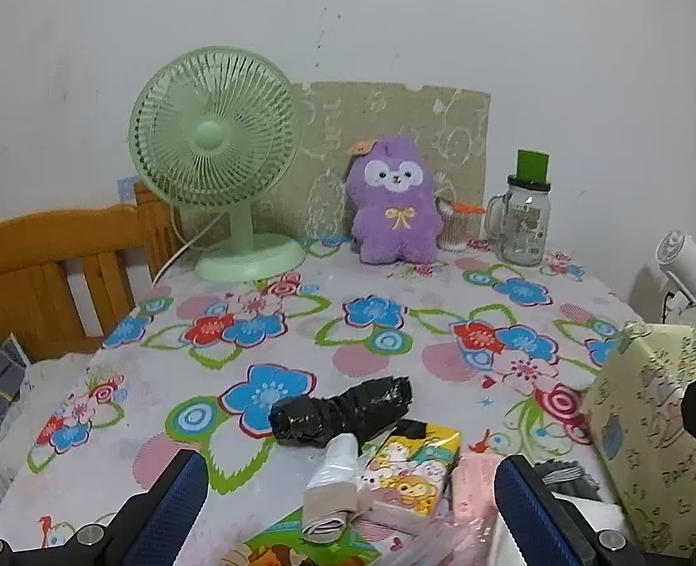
- what depth is the surface at (600, 69) at
(in m) Roughly is fine.
- Roughly 0.58m.
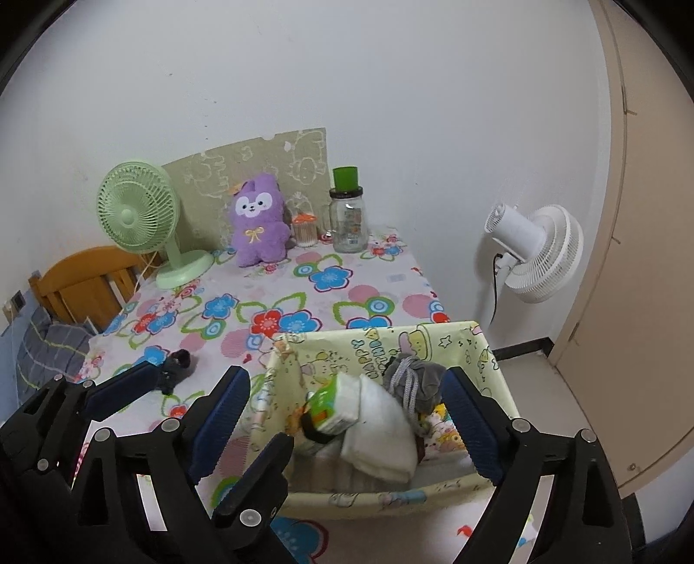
- what depth is the surface at (313, 224) at
(in m) Roughly is fine.
- Roughly 0.62m.
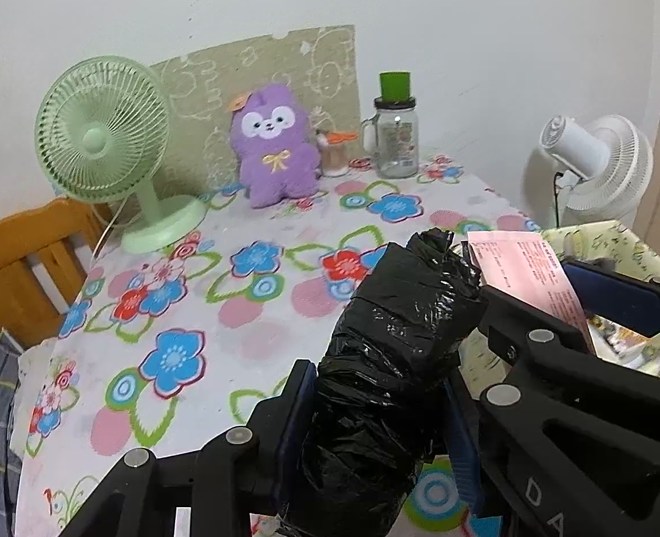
- what depth is the surface at (288, 206) at
(in m) Roughly is fine.
- Roughly 0.57m.
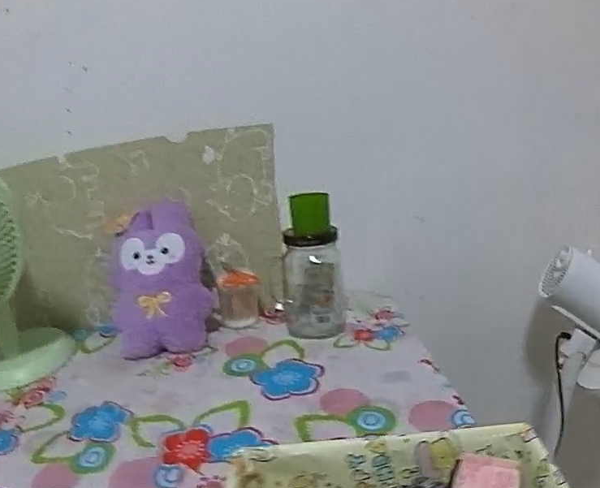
- what depth is the surface at (470, 390) at
(in m) Roughly is fine.
- Roughly 0.87m.
